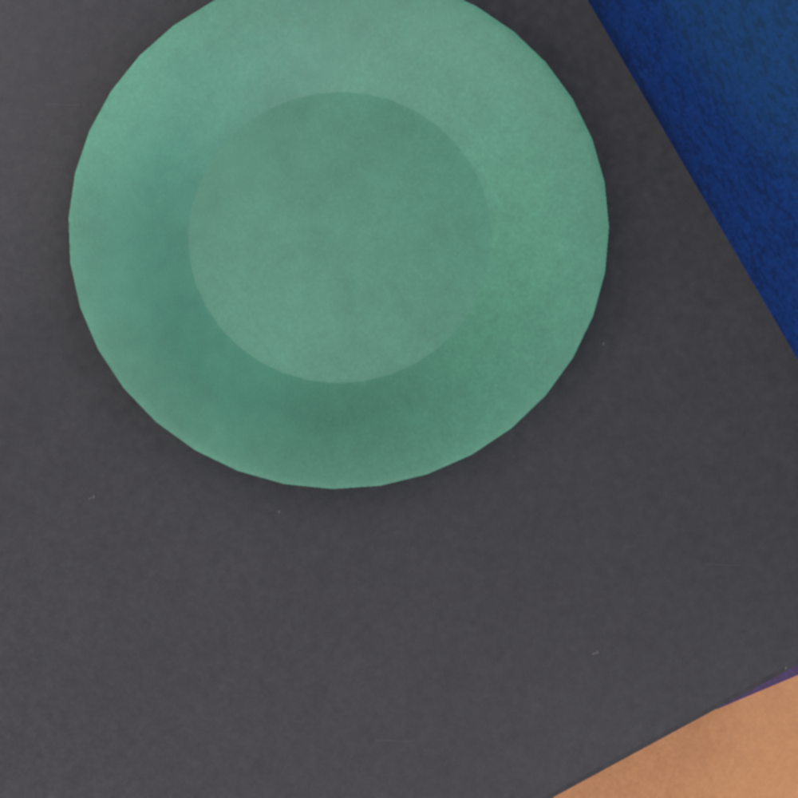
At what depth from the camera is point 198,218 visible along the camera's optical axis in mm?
874

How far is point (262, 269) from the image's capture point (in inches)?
34.24

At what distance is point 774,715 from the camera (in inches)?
56.65

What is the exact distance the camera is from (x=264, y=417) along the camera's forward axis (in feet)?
2.780

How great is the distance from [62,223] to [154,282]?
0.170 feet

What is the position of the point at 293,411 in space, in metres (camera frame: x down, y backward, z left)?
(0.005, -0.851, 0.044)

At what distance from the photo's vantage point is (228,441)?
83.8cm

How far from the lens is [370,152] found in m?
0.881

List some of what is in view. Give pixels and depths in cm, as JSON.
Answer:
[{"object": "plate", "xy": [338, 235], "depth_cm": 87.3}]

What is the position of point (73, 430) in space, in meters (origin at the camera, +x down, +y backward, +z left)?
(0.013, -0.859, 0.137)

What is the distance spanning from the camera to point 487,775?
0.828m

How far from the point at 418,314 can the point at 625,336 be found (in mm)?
89

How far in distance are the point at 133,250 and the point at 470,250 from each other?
0.469ft

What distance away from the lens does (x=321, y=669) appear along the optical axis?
837 millimetres

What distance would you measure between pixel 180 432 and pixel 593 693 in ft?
0.656
